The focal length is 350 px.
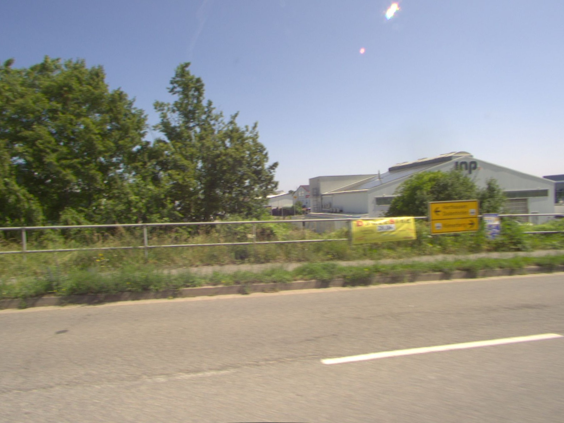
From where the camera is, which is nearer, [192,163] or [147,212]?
[147,212]

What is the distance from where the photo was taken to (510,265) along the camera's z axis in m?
8.48

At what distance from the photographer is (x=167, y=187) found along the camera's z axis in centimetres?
1025

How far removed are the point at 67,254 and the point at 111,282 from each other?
13.1 feet

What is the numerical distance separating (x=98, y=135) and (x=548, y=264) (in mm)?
13891

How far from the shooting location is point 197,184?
38.6ft

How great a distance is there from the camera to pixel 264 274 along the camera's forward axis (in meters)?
7.20

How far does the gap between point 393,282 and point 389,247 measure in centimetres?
379

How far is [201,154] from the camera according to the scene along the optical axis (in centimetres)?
1258

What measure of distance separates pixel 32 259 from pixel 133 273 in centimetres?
422

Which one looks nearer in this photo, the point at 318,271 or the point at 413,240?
the point at 318,271

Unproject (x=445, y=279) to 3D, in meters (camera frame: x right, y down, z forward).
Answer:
(3.66, 1.47, 7.94)

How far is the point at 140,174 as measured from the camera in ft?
38.8

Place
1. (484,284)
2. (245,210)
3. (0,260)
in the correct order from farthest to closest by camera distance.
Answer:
(245,210), (0,260), (484,284)

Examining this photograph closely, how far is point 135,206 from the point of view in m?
10.4

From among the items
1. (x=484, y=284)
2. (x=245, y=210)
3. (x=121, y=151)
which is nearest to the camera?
(x=484, y=284)

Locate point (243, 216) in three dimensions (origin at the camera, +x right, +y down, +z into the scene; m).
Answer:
(-1.56, 0.22, 13.81)

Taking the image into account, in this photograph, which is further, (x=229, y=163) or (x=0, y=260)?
(x=229, y=163)

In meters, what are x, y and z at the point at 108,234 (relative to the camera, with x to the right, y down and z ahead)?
(-5.59, 0.70, 10.89)

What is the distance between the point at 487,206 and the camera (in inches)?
924

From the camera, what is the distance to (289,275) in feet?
24.1

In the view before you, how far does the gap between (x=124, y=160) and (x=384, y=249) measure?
397 inches

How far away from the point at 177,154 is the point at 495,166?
52606 mm
